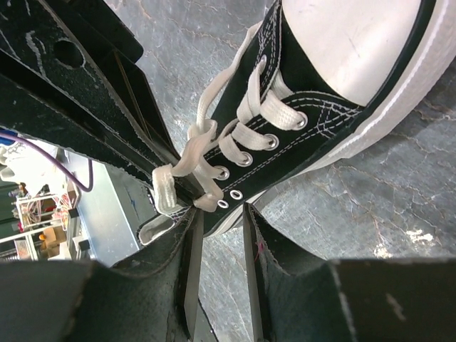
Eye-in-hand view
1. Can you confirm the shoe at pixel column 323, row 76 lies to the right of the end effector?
Yep.
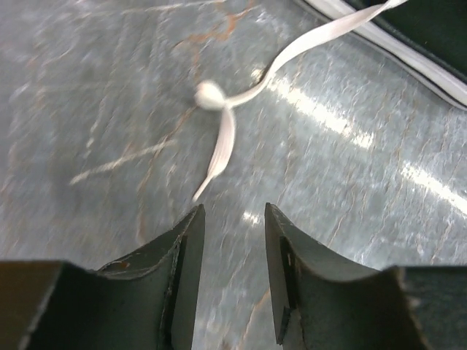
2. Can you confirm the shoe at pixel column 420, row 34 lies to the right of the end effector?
Yep.
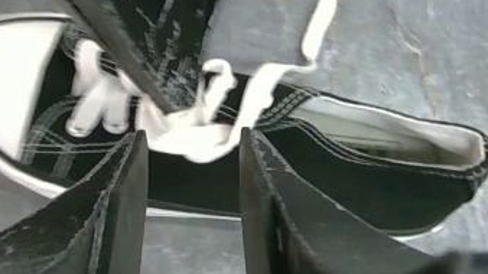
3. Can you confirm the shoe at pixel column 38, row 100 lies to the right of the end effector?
Nope.
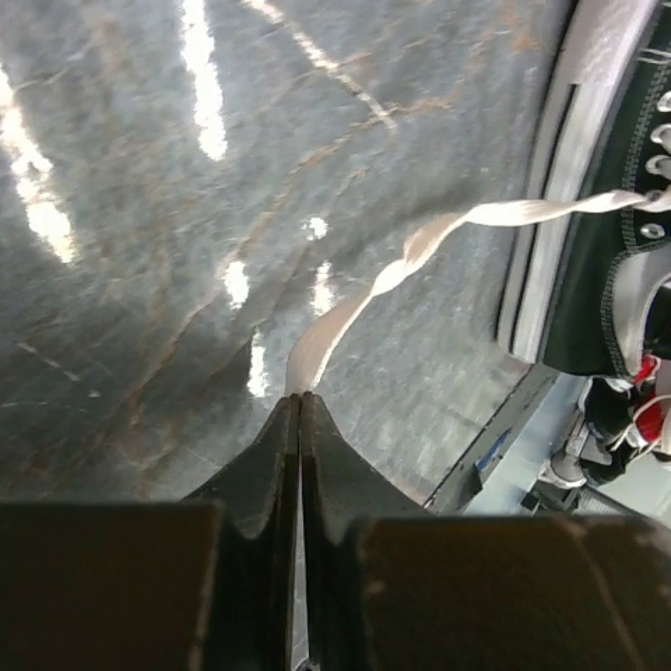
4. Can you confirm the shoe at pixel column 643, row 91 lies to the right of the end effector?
Yep.
